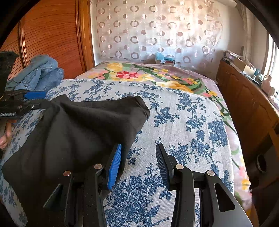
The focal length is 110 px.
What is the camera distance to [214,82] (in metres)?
1.436

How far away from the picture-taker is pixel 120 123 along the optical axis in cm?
14.6

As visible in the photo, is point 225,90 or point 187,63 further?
point 187,63

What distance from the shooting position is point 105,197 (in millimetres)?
100

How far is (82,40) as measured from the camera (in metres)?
0.886

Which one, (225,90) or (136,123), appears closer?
(136,123)

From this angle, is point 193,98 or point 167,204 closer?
point 167,204

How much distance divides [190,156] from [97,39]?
2.336 meters

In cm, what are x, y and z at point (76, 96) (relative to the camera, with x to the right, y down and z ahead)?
(-15.9, -6.1, 24.4)

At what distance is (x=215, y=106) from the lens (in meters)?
0.219

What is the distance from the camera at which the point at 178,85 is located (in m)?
0.850

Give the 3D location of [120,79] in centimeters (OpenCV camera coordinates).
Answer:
(-15.3, -35.6, 88.7)

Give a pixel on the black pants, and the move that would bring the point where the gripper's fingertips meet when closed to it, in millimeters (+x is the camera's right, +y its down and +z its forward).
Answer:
(73, 132), offset (-101, -18, 17)

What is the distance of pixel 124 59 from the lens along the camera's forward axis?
1815 mm

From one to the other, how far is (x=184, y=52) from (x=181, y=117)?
1.813 metres

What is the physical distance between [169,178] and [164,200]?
0.062m

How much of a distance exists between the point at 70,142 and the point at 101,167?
0.093 metres

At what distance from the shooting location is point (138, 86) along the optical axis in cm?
26.5
